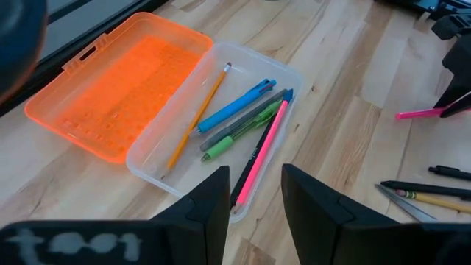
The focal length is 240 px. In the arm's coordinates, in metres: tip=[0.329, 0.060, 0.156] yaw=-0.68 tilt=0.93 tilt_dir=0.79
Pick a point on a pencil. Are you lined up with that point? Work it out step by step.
Pencil: pixel (200, 112)
Spot straight below the gripper: (226, 238)
Offset right in the picture ≈ -0.039 m
Offset up in the picture ≈ 0.145 m
Picture right, in the arm's axes = (cos(yaw), sin(yaw)) = (cos(-0.68), sin(-0.68)) = (0.778, -0.629)
Picture up, in the arm's axes = (-sin(yaw), cos(yaw)) = (0.629, 0.778)
Move = offset right × picture right + offset up × picture up = -0.039 × (0.778, -0.629) + 0.145 × (0.629, 0.778) = (0.061, 0.137) m
Target = tip + move = (0.329, 0.060) + (0.061, 0.137) = (0.390, 0.197) m
Distance to move = √(0.061² + 0.137²) = 0.150 m
Lined up (within 0.02 m)? 0.150 ≥ 0.02, so no
